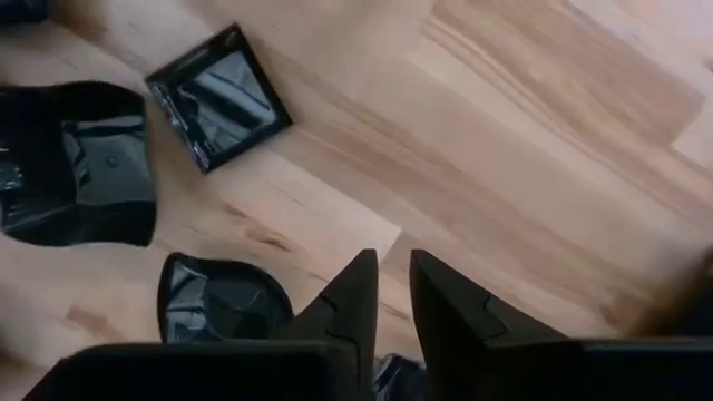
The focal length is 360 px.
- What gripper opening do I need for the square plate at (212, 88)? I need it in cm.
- 6.1 cm.
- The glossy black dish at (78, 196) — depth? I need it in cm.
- 21.4 cm.
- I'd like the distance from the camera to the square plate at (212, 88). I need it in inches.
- 8.0 in.
